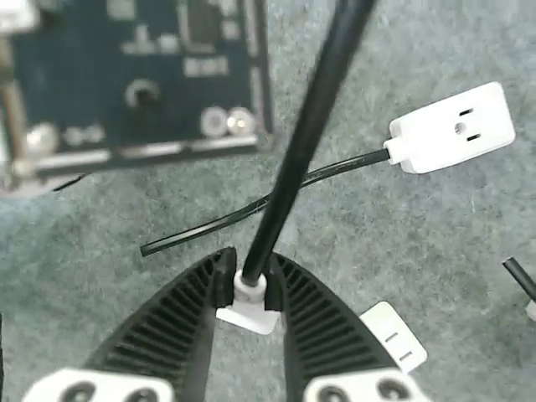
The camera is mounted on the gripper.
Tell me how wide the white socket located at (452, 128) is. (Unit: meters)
Around 0.030 meters

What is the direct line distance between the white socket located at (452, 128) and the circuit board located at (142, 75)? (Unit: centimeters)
Around 15.6 centimeters

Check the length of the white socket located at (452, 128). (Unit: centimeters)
Around 5.7 centimeters

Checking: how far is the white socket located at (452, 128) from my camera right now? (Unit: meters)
Around 0.173 meters

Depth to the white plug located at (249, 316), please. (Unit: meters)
Around 0.125 meters

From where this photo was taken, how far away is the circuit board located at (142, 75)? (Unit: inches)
Around 2.1 inches

